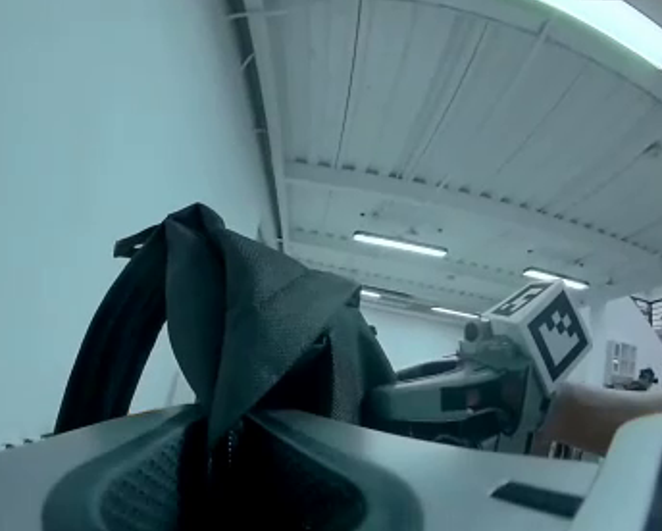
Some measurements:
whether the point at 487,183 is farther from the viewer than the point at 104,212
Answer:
yes
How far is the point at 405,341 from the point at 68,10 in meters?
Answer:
6.63 m
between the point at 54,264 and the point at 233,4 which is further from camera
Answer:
the point at 233,4
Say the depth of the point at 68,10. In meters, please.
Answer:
0.38 m
